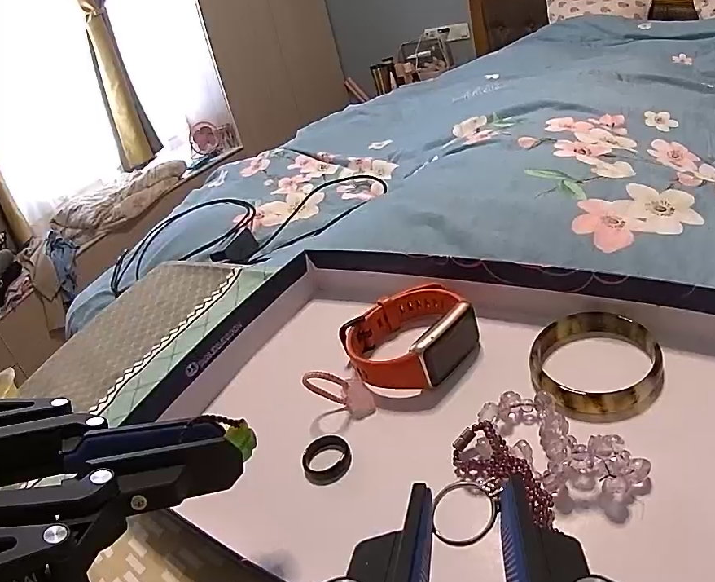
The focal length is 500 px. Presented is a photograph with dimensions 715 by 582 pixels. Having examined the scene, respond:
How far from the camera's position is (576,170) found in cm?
51.6

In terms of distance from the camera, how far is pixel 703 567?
11.6cm

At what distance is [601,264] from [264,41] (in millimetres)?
2542

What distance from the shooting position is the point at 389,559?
0.09 meters

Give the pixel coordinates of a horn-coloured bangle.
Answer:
(598,365)

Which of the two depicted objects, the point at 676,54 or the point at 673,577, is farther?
the point at 676,54

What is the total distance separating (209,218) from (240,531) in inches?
29.90

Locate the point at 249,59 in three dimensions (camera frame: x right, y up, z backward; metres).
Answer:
(-0.608, 1.211, -2.395)

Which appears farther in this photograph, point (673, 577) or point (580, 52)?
point (580, 52)

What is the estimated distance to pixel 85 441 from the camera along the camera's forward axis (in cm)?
15.2

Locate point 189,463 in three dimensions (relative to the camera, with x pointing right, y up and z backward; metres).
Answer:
(-0.055, -0.052, -0.146)

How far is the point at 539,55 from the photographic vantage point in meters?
1.47

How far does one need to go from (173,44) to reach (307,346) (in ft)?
8.76

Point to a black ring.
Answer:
(326, 460)

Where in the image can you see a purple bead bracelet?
[501, 463]

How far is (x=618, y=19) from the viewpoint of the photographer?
59.36 inches

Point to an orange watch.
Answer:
[411,345]

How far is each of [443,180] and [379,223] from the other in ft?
0.33

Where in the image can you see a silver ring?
(460, 516)

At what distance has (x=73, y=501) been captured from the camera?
0.11 meters

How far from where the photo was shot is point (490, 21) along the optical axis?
205.0cm

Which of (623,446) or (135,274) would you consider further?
(135,274)

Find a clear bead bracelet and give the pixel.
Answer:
(590,451)
